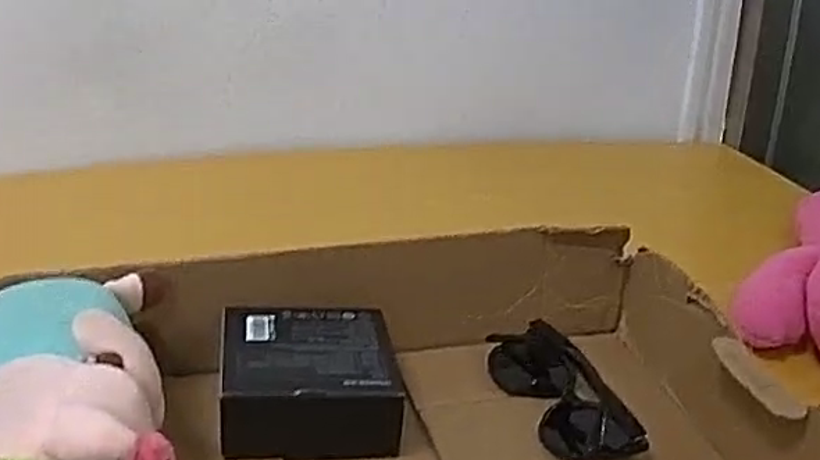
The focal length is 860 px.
<question>If the photo were mistakenly rotated 180 degrees and then flipped left-to-right, which side of centre would the pig plush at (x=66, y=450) be on, left or right? Format: JSON</question>
<answer>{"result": "left"}</answer>
<question>Using clock directions with 12 straight ahead, is the pig plush nearer 3 o'clock or 9 o'clock for someone in front of the camera facing it? Format: JSON</question>
<answer>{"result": "3 o'clock"}</answer>
